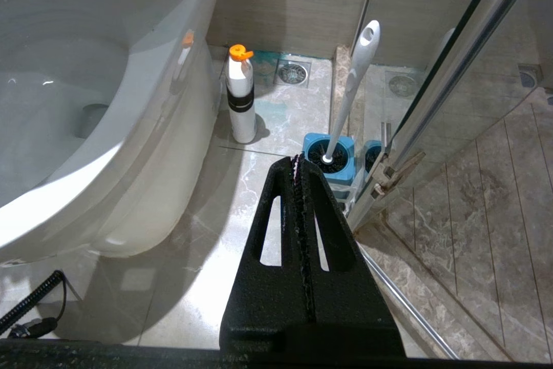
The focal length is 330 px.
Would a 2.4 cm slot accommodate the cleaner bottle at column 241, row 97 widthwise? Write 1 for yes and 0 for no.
0

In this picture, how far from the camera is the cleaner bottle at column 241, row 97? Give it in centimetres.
68.7 cm

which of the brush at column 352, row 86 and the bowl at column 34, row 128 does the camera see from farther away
the bowl

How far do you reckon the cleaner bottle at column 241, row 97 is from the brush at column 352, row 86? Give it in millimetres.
288 mm

